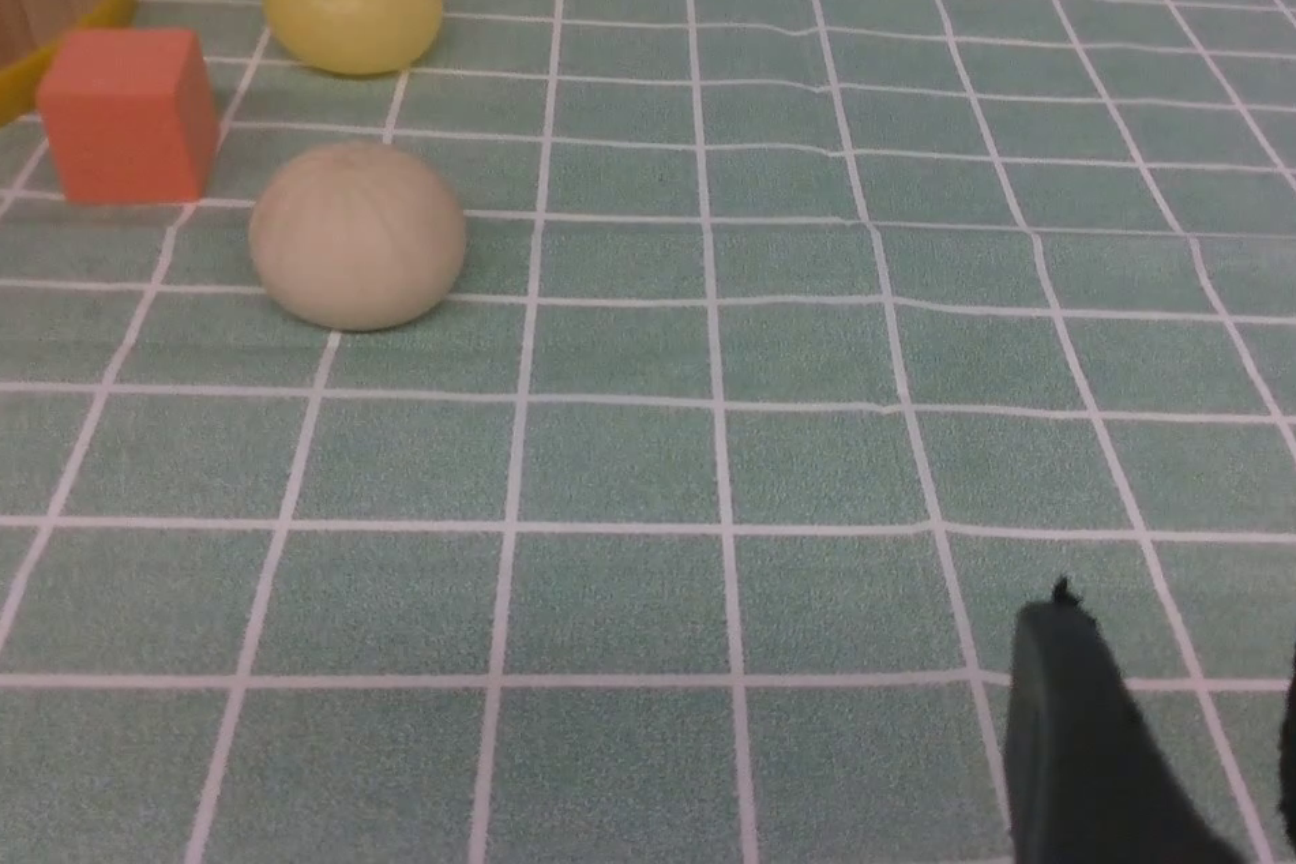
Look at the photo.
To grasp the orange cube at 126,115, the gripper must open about 4.7 cm.
